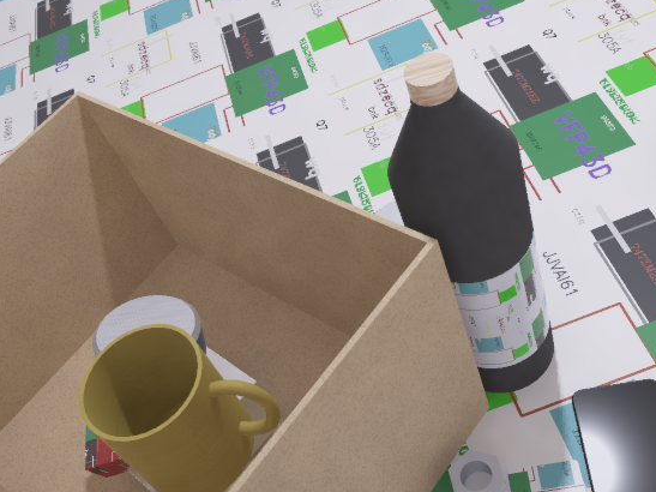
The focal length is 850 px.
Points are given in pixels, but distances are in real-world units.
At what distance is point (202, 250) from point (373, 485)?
370 millimetres

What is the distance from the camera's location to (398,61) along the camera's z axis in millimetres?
1018

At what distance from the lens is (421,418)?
612mm

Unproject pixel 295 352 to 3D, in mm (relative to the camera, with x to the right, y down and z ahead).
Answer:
(-30, 98, 790)

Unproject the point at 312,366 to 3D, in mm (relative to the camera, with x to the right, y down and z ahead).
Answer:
(-14, 109, 774)

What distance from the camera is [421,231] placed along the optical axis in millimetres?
565

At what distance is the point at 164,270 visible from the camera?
90.8cm

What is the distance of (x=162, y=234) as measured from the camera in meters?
0.904

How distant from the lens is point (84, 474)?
30.45 inches

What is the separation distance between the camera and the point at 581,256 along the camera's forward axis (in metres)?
0.767

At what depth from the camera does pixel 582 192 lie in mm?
812

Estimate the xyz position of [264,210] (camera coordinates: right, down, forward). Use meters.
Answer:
(-0.051, -0.028, 0.683)

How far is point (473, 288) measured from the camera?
59.6 cm
